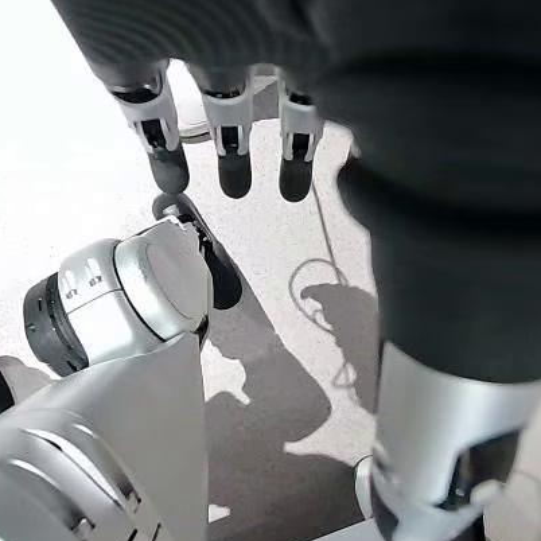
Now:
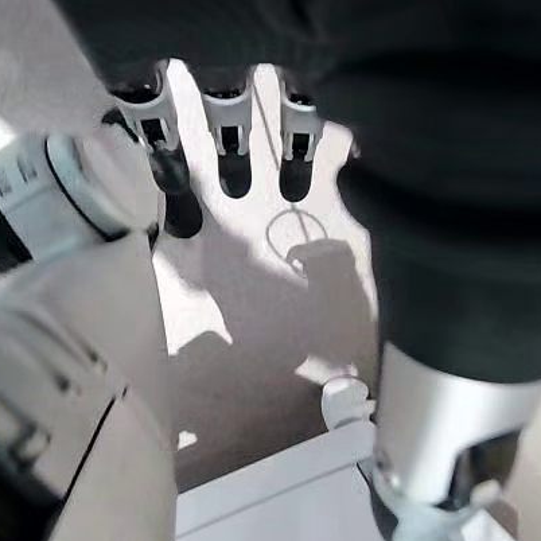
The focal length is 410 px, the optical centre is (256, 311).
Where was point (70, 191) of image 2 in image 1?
[131, 296]
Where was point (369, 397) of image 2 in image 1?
hidden
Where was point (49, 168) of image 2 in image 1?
[114, 274]
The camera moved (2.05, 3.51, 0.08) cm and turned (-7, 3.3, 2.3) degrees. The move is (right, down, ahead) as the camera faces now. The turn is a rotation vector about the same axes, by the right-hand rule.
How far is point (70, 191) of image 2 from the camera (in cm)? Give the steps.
Match in image 1: (131, 296)
Lens distortion: small
With the camera's turn undone = (131, 296) rotated by (7, -3.3, -2.3) degrees = (102, 250)
Disparity in y = 250 - 191 = 59 px
Pixels from centre = 250 - 311 = -61 px
Depth = (focal length × move down - pixels from centre × move ahead) / disparity = (410 × 3.51 - (-61) × 0.08) / 59 = (1439.1 - (-4.88)) / 59 = 1443.98 / 59 = 24.5 cm
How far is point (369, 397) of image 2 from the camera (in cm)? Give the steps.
Match in image 1: hidden, so can't triangulate
Estimated depth ≈ 79.6 cm
